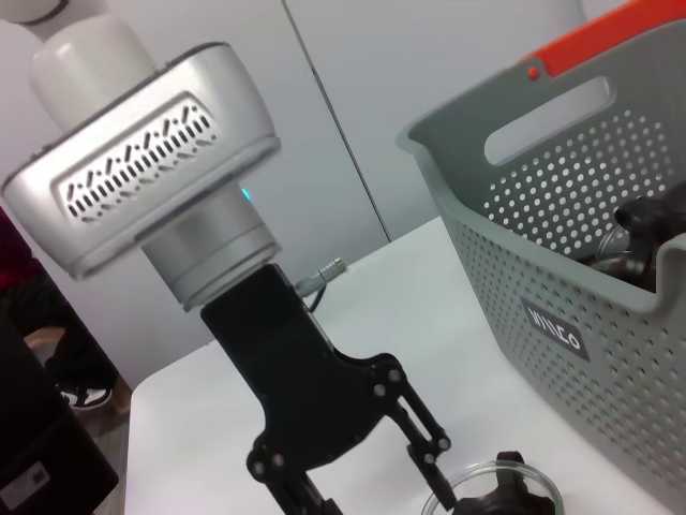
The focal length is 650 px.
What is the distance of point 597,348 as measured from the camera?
0.307 metres

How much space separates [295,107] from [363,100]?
3.24 inches

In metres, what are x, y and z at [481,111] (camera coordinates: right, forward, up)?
(0.097, 0.478, 0.111)

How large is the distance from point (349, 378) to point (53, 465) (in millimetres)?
559

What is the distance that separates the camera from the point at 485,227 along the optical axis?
1.163 feet

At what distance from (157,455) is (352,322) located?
8.60 inches

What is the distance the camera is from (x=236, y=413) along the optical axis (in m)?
0.599

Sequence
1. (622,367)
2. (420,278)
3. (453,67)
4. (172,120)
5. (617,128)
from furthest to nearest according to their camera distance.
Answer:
(453,67), (420,278), (617,128), (622,367), (172,120)

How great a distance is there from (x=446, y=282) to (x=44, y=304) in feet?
6.111

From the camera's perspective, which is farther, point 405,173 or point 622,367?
point 405,173

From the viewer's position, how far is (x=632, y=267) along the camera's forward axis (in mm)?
424

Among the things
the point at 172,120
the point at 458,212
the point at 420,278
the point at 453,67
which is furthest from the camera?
the point at 453,67

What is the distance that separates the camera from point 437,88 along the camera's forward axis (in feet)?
2.574

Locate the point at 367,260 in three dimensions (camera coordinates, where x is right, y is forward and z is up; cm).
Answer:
(2.1, 76.3, 0.2)

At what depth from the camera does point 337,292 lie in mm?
725

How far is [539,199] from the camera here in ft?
1.682

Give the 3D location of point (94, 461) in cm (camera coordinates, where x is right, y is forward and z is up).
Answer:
(-29.7, 76.4, -23.3)

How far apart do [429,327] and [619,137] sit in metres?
0.220

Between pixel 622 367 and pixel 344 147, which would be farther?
pixel 344 147

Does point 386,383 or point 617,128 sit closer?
point 386,383

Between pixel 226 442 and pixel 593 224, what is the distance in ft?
1.178

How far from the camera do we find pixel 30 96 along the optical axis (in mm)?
682

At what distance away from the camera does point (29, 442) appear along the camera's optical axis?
2.291 feet
